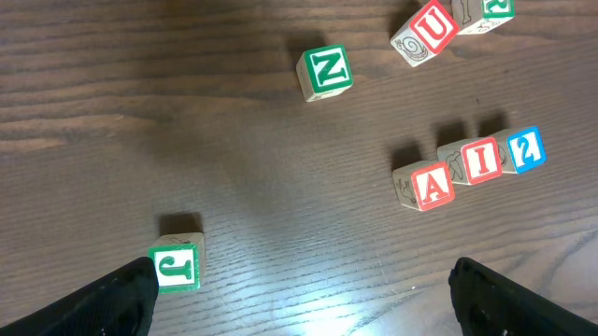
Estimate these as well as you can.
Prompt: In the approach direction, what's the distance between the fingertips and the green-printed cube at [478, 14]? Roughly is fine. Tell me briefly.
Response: Close to 18 cm.

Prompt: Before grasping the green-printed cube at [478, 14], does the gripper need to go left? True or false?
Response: False.

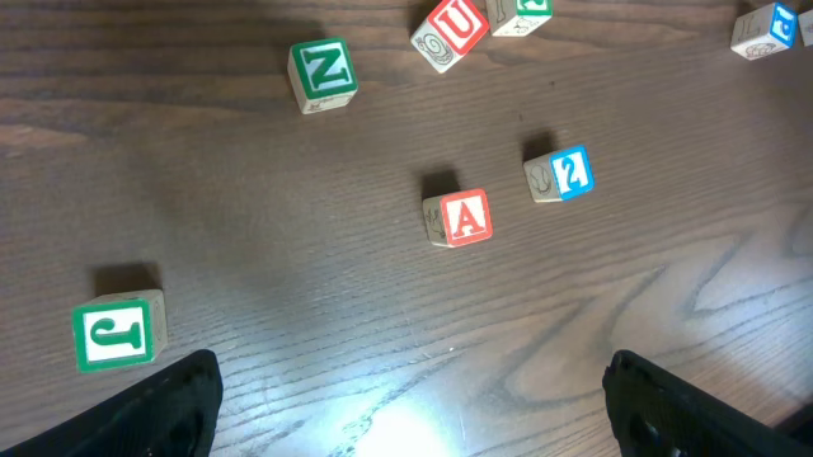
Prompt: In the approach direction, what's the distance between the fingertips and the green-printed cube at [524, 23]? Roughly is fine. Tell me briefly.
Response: Close to 23 cm.

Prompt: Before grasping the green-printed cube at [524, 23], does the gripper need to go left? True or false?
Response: False.

